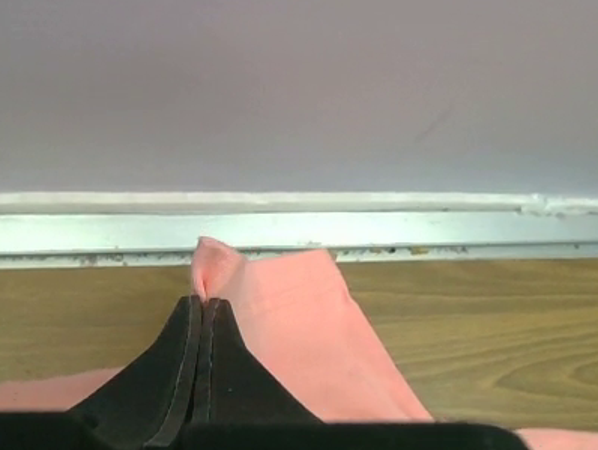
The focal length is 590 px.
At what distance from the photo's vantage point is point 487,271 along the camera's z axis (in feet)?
1.084

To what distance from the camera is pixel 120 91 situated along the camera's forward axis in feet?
0.695

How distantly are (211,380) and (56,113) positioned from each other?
0.166 m

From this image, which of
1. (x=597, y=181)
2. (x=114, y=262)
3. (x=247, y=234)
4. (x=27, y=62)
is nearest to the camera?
(x=27, y=62)

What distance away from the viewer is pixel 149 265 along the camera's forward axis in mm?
273

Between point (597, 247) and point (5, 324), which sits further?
point (597, 247)

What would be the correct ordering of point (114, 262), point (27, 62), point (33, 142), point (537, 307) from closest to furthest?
point (27, 62)
point (33, 142)
point (114, 262)
point (537, 307)

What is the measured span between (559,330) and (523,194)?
81mm

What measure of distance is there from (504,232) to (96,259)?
0.229 meters

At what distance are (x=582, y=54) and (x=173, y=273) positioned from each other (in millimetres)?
192

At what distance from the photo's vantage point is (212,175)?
0.285 metres

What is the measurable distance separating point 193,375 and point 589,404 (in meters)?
0.291

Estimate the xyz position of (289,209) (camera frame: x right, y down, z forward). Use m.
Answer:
(-0.006, -0.008, 0.315)

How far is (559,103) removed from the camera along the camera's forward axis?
10.57 inches

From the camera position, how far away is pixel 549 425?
308mm

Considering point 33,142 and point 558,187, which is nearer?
point 33,142

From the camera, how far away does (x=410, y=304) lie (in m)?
0.309

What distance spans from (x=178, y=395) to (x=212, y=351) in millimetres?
20

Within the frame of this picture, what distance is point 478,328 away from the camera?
316 millimetres

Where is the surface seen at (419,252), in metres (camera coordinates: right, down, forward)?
(0.065, 0.015, 0.329)

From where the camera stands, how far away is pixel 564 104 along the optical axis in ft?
0.888

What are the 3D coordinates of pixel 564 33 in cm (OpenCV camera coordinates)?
(9.3, -6.8, 22.1)

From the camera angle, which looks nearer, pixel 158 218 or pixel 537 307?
pixel 158 218
